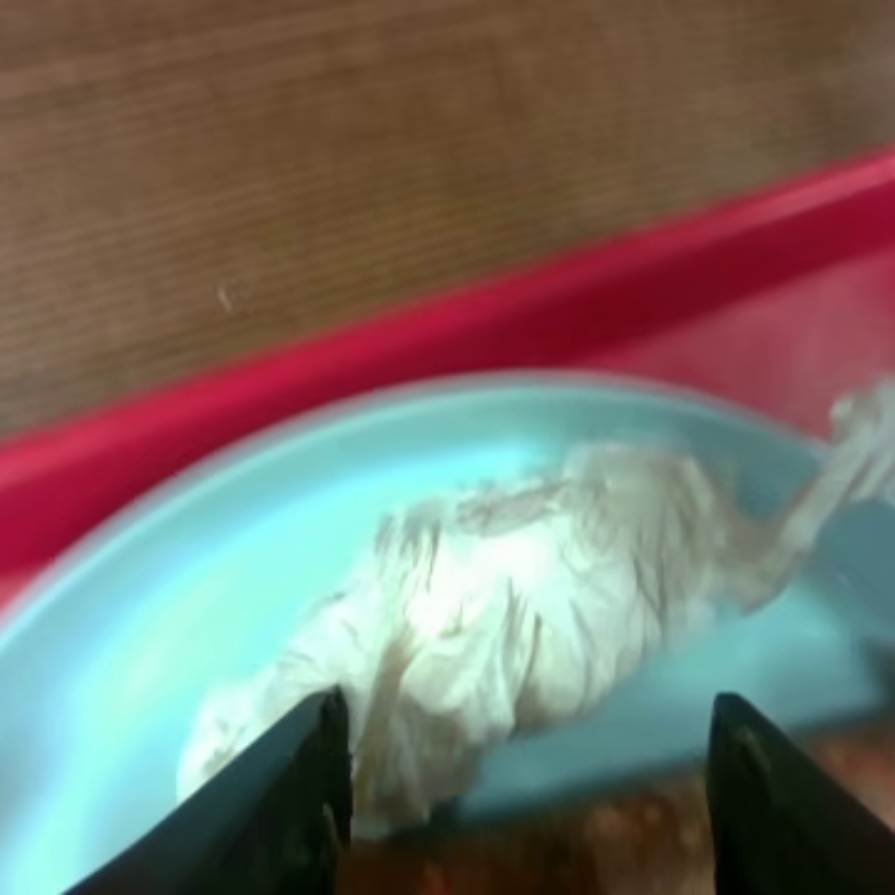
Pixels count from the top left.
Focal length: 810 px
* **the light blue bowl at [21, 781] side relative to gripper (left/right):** left
